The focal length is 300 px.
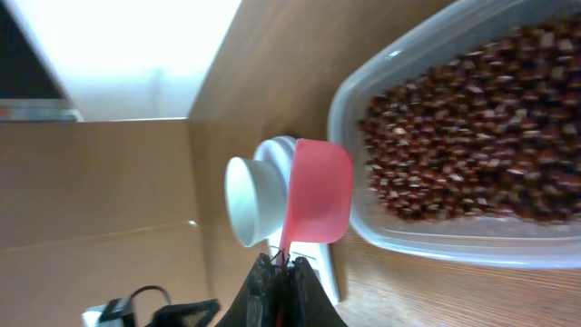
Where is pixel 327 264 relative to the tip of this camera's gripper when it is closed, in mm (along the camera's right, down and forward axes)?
(47, 87, 258)

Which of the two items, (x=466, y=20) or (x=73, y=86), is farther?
(x=73, y=86)

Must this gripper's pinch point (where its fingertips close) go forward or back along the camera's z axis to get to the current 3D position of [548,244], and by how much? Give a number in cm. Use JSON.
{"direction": "forward", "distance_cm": 1.8}

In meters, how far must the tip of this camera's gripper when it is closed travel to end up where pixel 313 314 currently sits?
0.037

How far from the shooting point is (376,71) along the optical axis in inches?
7.13

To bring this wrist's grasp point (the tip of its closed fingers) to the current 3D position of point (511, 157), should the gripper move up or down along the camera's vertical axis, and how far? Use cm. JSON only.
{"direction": "up", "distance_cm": 3.8}

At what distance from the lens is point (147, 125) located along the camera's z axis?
1.113m

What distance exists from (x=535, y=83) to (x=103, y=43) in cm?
75.2

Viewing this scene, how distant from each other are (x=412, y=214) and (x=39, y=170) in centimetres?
115.7

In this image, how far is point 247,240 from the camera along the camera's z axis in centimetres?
40.0

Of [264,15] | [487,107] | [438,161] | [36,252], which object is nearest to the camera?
[487,107]

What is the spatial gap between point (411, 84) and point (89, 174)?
1113 millimetres

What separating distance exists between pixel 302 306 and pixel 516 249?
0.353 feet

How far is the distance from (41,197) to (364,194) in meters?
1.109

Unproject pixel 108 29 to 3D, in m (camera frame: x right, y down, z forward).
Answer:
(-0.365, -0.272, 0.594)

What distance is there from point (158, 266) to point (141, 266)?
56mm

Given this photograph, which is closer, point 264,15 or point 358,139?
point 358,139

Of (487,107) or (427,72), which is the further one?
(427,72)

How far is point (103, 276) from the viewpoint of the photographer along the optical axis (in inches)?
37.76

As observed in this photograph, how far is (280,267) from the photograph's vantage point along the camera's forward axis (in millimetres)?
82

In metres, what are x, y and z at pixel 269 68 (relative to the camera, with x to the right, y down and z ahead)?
(-0.030, -0.154, 0.479)

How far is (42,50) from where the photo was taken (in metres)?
0.625

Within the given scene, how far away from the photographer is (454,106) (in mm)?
162

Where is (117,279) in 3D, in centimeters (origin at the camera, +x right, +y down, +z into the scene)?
(-56.9, 38.8, 97.6)

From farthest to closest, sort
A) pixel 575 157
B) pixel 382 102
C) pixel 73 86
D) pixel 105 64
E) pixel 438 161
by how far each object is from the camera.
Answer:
pixel 73 86, pixel 105 64, pixel 382 102, pixel 438 161, pixel 575 157

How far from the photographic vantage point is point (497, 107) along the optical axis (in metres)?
0.144
